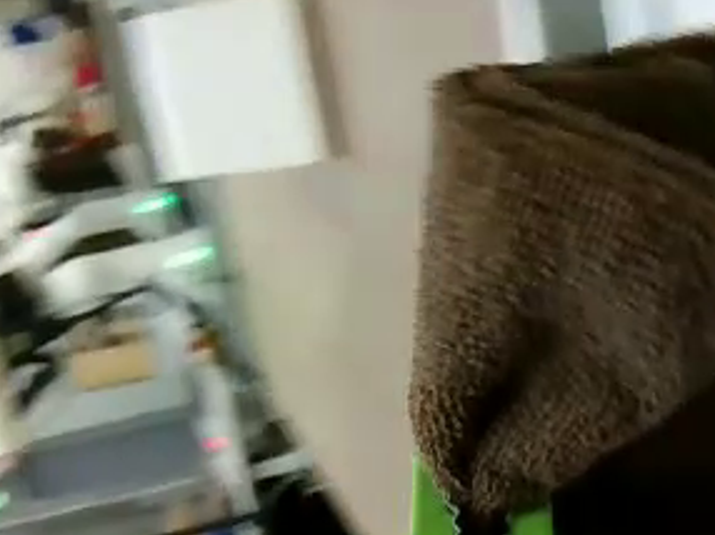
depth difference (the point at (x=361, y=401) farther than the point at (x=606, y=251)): 51.2 cm.
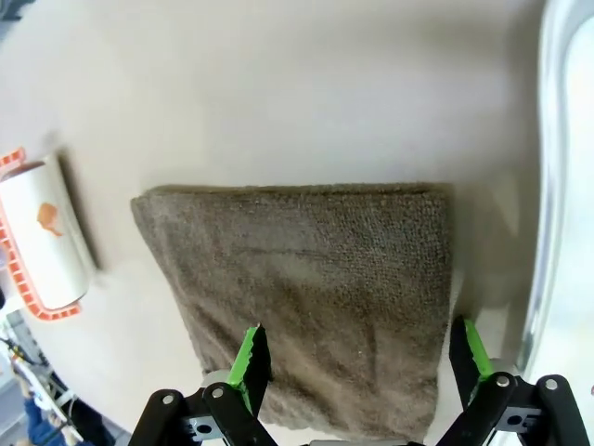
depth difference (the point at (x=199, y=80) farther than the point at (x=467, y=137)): 3.5 cm.
